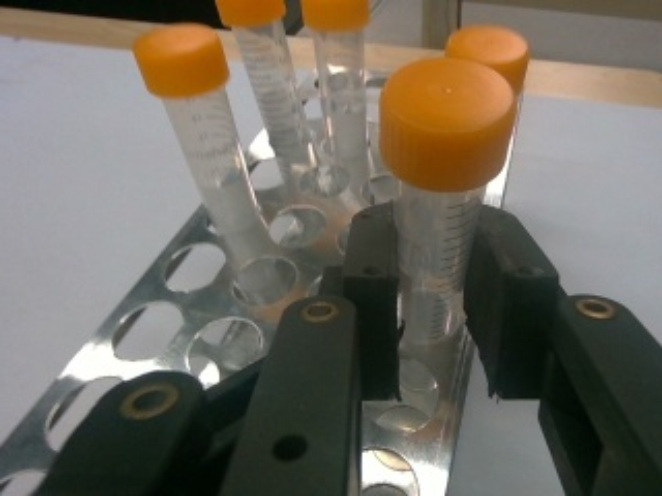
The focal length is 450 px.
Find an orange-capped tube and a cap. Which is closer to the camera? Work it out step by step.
Orange-capped tube: pixel (433, 131), depth ~ 6.3 cm
Cap: pixel (178, 50), depth ~ 10.7 cm
Comparison: 6.3 < 10.7
Closer: orange-capped tube
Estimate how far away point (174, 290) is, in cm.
13.0
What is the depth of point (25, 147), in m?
0.31
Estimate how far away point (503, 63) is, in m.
0.11
